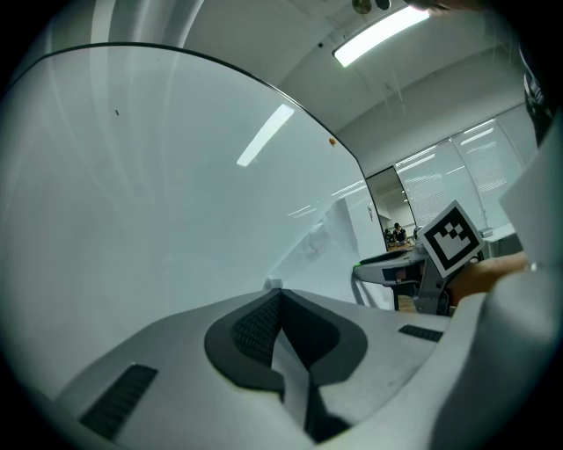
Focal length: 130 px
Checking: how far is the paper near (x=325, y=233) from my camera right now? Answer in centimetres. Digits only.
Answer: 19.3
Farther one, point (x=205, y=119) or point (x=344, y=125)?
Answer: point (x=344, y=125)
Of point (x=387, y=162) and point (x=283, y=122), which one is farther from the camera?
Answer: point (x=387, y=162)
How far from the camera would you say point (x=247, y=242) is? Answer in centimetres. Digits only.
Answer: 11.1
How far is point (x=247, y=242) away from point (x=344, y=125)? Answer in centimetres. Digits only.
Answer: 326.4
Work out how far point (x=253, y=206) is from the camera's viewpoint. Answer in centimetres. Digits only.
Answer: 12.5
depth from camera for point (x=252, y=160)
Answer in centimetres. Digits only.
Answer: 14.0
